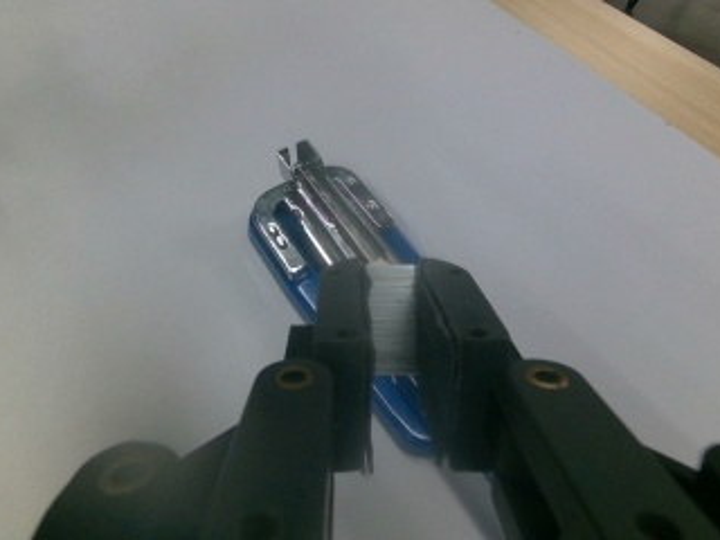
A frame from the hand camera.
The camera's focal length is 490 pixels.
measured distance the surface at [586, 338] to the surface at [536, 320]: 20 mm
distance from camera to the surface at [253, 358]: 197 mm
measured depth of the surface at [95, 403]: 187 mm
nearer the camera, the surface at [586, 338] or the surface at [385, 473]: The surface at [385, 473]
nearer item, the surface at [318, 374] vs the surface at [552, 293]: The surface at [318, 374]
